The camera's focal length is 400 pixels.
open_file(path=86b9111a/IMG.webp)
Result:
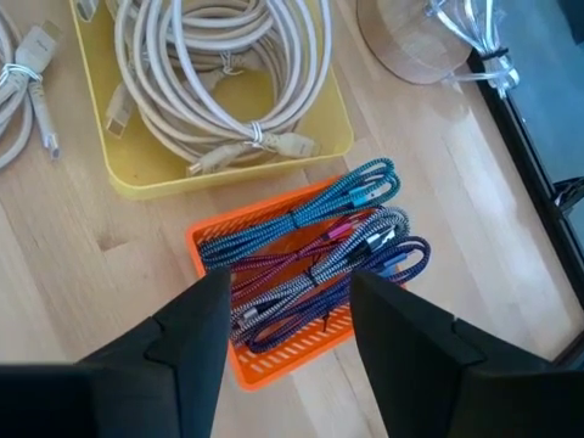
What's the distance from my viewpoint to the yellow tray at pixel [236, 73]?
The camera is 0.343 metres from the yellow tray at pixel [236, 73].
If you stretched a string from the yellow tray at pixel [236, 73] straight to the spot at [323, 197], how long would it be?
About 0.139 metres.
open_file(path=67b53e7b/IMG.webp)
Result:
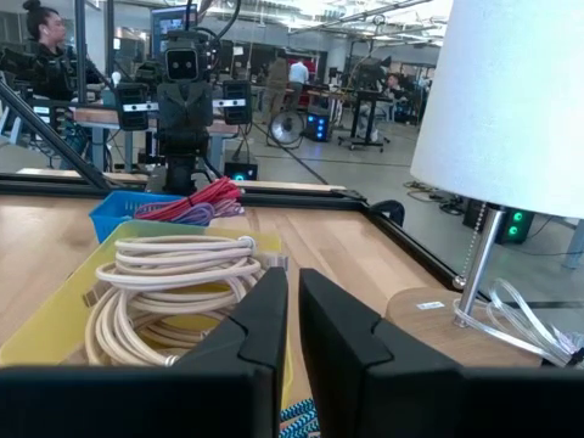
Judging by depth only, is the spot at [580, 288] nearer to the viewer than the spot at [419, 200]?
yes
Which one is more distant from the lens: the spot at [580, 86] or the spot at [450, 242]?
The spot at [450, 242].
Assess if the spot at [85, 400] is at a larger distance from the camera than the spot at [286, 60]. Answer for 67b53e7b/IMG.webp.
no
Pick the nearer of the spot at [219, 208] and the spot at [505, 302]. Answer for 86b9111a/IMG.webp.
The spot at [219, 208] is closest.
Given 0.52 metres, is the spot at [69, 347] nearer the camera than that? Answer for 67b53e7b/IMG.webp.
yes
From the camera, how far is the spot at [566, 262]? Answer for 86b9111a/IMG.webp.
The spot at [566, 262] sits about 0.511 metres away.
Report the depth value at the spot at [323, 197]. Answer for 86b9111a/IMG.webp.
Depth: 0.302 metres.
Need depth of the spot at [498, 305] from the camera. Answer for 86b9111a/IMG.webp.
Roughly 0.451 metres from the viewpoint.
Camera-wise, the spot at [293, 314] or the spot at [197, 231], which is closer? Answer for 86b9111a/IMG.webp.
The spot at [197, 231] is the nearer one.
